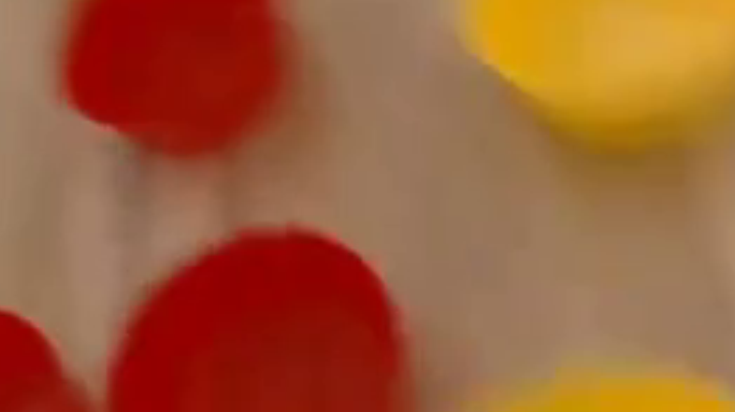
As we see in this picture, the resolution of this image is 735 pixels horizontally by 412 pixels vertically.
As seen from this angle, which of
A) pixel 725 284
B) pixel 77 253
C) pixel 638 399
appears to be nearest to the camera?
pixel 638 399

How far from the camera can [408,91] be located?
420 millimetres

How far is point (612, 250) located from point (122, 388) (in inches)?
7.62

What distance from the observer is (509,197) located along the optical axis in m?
0.377

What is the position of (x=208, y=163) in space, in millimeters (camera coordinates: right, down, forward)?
(-77, -20, 437)

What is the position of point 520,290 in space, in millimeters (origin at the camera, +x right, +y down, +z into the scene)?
(57, 33, 357)

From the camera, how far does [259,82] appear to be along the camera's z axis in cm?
42.4

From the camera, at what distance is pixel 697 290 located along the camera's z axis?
13.26 inches

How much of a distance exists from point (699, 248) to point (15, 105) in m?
0.364

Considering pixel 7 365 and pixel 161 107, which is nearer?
pixel 7 365

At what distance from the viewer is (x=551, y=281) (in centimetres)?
35.4

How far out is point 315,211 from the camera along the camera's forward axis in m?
0.404

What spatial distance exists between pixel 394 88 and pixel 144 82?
13.5cm

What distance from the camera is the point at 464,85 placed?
1.349 ft

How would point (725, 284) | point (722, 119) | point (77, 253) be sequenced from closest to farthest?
1. point (725, 284)
2. point (722, 119)
3. point (77, 253)

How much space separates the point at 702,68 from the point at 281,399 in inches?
7.61

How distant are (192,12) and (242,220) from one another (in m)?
0.127

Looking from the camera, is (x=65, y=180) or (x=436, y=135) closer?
(x=436, y=135)

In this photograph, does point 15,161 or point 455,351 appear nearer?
point 455,351

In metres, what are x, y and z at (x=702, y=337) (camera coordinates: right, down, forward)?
(0.114, 0.046, 0.328)

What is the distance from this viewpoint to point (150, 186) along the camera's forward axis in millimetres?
442

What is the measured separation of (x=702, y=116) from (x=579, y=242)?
0.212 feet

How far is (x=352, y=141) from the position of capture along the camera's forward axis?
416mm
